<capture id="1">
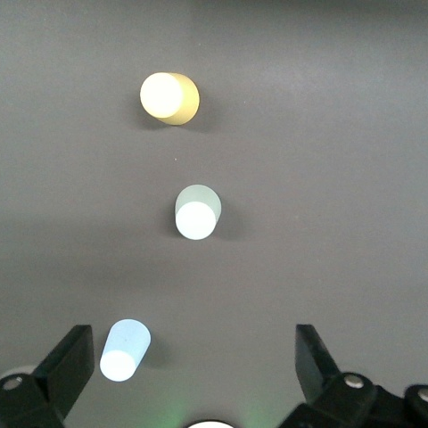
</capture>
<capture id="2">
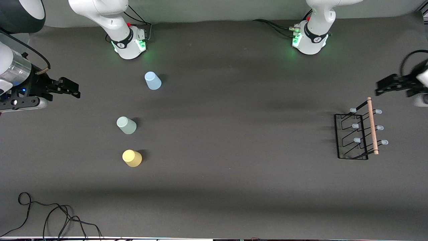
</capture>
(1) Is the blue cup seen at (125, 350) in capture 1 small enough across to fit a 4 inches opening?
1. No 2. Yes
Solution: 2
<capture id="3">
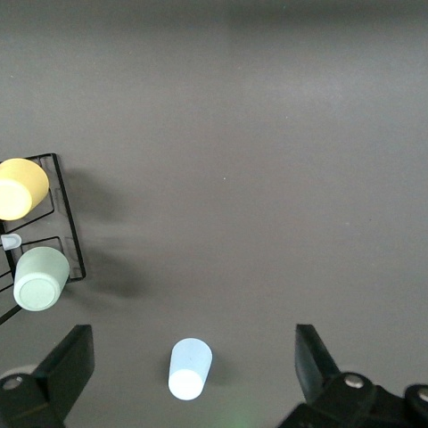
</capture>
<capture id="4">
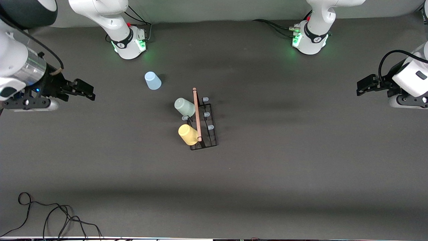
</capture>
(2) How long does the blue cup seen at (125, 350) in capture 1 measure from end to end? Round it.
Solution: 4 inches
